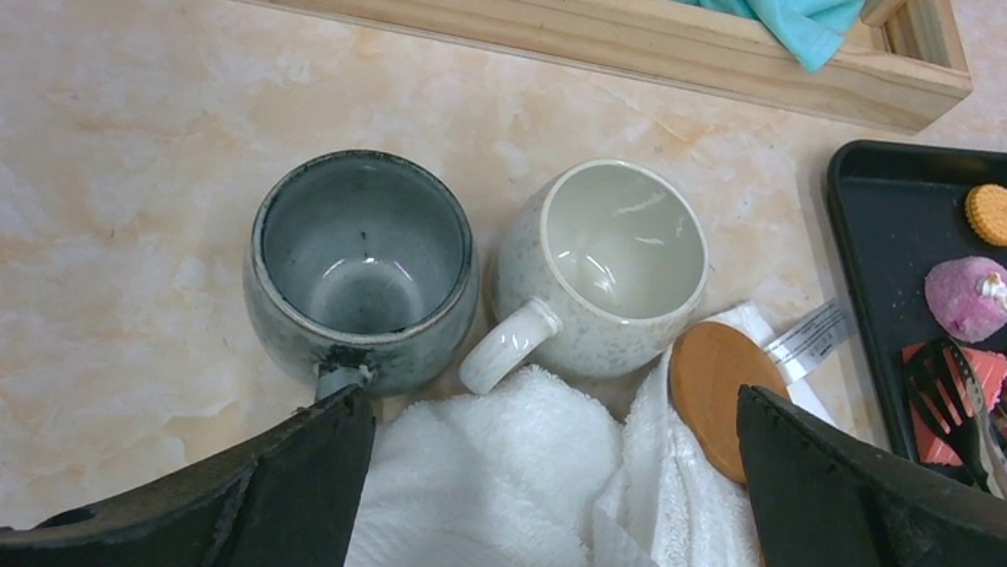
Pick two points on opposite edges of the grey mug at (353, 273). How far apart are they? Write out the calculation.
Real span ≈ 8.5 cm
Edges: (243, 280), (477, 266)
Span in pixels = √((477 − 243)² + (280 − 266)²) = 234 px
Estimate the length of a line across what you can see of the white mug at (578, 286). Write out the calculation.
Real span ≈ 8.8 cm
Edges: (496, 260), (688, 321)
Span in pixels = √((688 − 496)² + (321 − 260)²) = 201 px
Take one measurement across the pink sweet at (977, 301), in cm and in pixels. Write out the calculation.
Real span ≈ 5.4 cm
Edges: (942, 262), (1001, 328)
Span in pixels = √((1001 − 942)² + (328 − 262)²) = 89 px
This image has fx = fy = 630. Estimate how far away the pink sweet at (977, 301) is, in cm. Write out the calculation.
Distance from the camera = focal length × real span / span in pixels = 630 × 5.4 / 89 = 38.2 cm
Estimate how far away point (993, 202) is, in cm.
45.0
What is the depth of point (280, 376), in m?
0.291
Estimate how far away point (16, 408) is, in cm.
25.9
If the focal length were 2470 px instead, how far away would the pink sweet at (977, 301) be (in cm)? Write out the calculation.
Distance from the camera = focal length × real span / span in pixels = 2470 × 5.4 / 89 = 149.9 cm
